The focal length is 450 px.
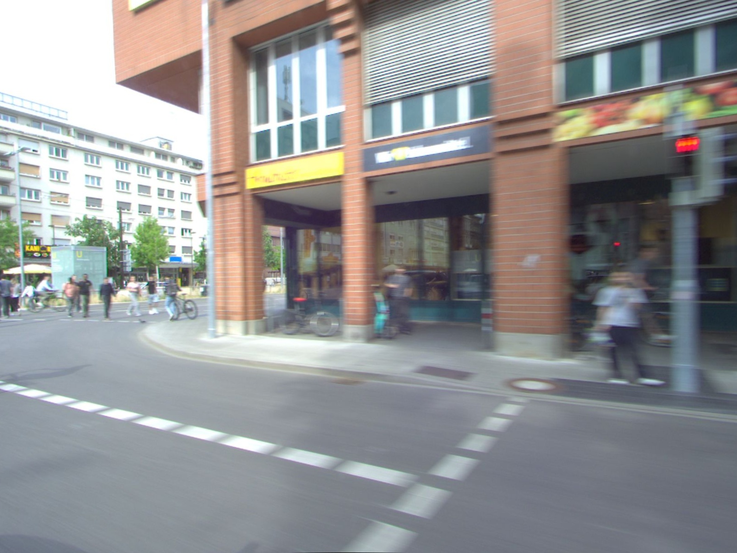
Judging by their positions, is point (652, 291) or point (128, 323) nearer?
point (652, 291)

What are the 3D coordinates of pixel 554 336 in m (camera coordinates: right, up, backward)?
(3.29, -1.03, -8.21)

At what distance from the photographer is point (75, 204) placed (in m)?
56.4

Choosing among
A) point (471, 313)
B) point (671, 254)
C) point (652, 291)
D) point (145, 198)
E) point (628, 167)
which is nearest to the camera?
point (652, 291)

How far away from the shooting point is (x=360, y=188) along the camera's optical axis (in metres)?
10.4

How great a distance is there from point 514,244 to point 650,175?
4905 mm

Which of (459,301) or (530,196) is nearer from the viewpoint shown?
(530,196)

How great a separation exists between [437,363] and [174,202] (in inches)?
2782

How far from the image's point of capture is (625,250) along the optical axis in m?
11.4

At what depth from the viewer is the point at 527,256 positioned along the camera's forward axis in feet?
27.6

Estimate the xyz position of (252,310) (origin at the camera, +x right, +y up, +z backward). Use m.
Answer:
(-3.10, -0.88, -11.95)

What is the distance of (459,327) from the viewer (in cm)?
1237

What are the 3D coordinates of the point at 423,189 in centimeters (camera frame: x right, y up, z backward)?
(142, 218, -1193)

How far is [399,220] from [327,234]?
2759 millimetres

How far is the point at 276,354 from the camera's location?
9245 mm

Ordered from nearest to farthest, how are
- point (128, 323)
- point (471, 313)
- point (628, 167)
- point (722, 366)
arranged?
1. point (722, 366)
2. point (628, 167)
3. point (471, 313)
4. point (128, 323)

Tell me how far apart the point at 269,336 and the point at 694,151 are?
9251 millimetres

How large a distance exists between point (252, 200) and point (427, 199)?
5.08m

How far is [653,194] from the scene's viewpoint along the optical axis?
1110 centimetres

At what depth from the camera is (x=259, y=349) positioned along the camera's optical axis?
9.74 meters

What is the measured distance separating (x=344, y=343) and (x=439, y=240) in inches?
193

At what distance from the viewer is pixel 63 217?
5524 cm

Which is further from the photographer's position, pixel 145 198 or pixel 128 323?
pixel 145 198
